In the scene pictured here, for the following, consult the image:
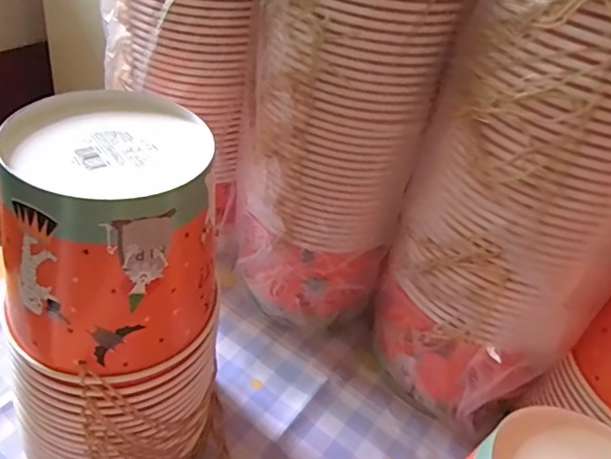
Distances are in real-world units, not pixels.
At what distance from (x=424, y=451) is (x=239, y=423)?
0.573 feet

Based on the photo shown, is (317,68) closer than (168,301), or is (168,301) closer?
(168,301)

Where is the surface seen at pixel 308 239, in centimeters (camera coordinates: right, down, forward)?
(0.1, 0.9, 51.5)

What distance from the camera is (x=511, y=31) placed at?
346 millimetres

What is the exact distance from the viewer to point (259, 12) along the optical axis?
446 mm

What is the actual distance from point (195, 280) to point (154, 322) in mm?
38

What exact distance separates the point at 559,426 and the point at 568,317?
8.3cm

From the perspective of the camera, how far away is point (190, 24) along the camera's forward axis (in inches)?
18.38

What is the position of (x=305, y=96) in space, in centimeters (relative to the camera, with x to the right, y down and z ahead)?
(-0.1, -10.7, 43.5)

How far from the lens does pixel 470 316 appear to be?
45.6 cm

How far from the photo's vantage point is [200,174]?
320mm

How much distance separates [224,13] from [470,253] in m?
0.287

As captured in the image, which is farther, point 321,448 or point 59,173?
point 321,448

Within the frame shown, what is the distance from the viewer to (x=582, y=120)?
0.343 m

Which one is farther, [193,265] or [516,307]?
[516,307]

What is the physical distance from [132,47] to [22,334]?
0.979ft

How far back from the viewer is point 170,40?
474 mm

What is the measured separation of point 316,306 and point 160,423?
0.214 m

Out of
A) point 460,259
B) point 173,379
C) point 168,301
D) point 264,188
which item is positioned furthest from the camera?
point 264,188

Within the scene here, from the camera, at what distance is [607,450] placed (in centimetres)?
42.1

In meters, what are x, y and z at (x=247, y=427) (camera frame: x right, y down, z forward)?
(-0.056, 0.183, 0.513)

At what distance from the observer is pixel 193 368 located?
0.409 m

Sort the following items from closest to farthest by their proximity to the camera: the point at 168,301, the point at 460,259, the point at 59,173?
the point at 59,173
the point at 168,301
the point at 460,259
